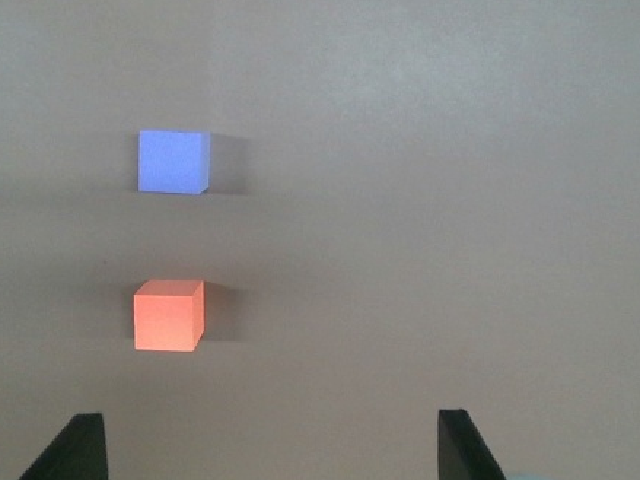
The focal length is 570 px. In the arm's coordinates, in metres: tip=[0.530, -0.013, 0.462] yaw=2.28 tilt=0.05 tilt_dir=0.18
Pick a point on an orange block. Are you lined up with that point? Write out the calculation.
Orange block: pixel (168, 307)
Going straight down, the gripper lands at: (306, 202)
Offset right in the picture ≈ -0.141 m
Offset up in the picture ≈ -0.099 m
Picture right, in the arm's axes = (cos(yaw), sin(yaw)) = (cos(2.28), sin(2.28)) = (-0.651, 0.759)
Picture up, in the arm's axes = (-sin(yaw), cos(yaw)) = (-0.759, -0.651)
Move = offset right × picture right + offset up × picture up = -0.141 × (-0.651, 0.759) + (-0.099) × (-0.759, -0.651) = (0.167, -0.043) m
Target = tip + move = (0.530, -0.013) + (0.167, -0.043) = (0.697, -0.056) m
Distance to move = √(0.167² + (-0.043)²) = 0.172 m
Lined up (within 0.02 m)? 0.172 ≥ 0.02, so no
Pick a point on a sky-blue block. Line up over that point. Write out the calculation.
Sky-blue block: pixel (171, 155)
Going straight down, the gripper lands at: (306, 202)
Offset right in the picture ≈ -0.131 m
Offset up in the picture ≈ 0.056 m
Picture right, in the arm's axes = (cos(yaw), sin(yaw)) = (cos(2.28), sin(2.28)) = (-0.651, 0.759)
Picture up, in the arm's axes = (-sin(yaw), cos(yaw)) = (-0.759, -0.651)
Move = offset right × picture right + offset up × picture up = -0.131 × (-0.651, 0.759) + 0.056 × (-0.759, -0.651) = (0.043, -0.136) m
Target = tip + move = (0.530, -0.013) + (0.043, -0.136) = (0.573, -0.149) m
Distance to move = √(0.043² + (-0.136)²) = 0.143 m
Already lined up (within 0.02 m)? 0.143 ≥ 0.02, so no
